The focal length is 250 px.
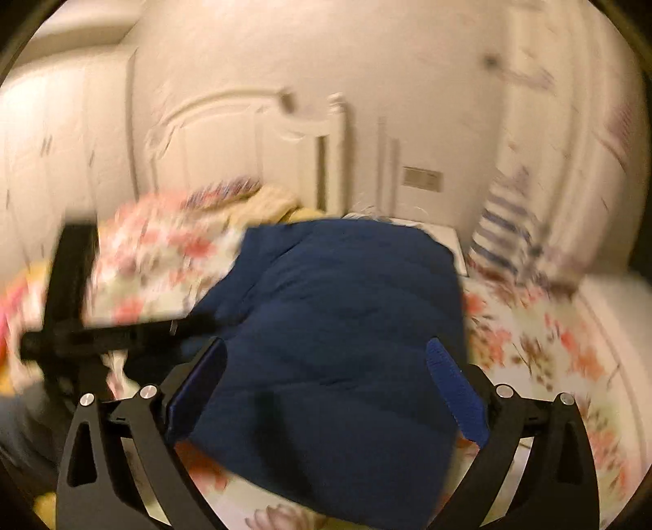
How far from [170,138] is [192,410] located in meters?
1.819

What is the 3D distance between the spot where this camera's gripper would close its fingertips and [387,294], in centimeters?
8.7

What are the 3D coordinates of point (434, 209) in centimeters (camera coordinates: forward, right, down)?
(101.3, 46.8, -26.2)

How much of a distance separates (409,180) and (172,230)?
91.7cm

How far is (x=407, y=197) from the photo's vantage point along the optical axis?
1037 millimetres

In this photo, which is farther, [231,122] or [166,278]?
[231,122]

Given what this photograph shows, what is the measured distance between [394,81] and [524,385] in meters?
1.093

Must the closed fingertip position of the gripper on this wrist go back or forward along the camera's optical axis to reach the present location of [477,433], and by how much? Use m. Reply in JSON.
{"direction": "back", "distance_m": 0.074}

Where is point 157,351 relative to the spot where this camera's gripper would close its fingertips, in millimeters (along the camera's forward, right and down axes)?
(11, -120, 21)

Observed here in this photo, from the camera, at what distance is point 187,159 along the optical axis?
1.308 m

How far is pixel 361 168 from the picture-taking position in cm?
104.6

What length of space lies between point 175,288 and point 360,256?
33.6 centimetres

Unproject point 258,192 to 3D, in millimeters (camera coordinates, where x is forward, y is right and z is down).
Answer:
(1095, -317, -353)

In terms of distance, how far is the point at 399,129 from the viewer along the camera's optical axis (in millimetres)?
904

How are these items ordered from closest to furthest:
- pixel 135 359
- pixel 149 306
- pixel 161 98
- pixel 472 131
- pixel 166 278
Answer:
pixel 135 359 → pixel 149 306 → pixel 166 278 → pixel 472 131 → pixel 161 98

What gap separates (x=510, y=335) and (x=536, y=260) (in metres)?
0.351

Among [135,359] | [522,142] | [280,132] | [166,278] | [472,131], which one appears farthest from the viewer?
[280,132]

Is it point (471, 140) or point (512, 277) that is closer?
point (512, 277)

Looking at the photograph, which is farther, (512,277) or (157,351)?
(512,277)

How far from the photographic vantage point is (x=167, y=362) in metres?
0.140

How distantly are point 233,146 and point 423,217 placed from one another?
1.024 m

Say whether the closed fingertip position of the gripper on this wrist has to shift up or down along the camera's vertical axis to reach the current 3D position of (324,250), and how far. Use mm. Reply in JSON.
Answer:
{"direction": "up", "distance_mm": 55}

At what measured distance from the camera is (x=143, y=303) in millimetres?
343

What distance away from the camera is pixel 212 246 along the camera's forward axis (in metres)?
0.518

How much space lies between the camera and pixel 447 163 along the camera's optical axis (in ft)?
2.951

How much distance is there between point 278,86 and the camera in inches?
35.99

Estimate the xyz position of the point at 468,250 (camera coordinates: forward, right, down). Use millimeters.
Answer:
(1027, 648, -88)
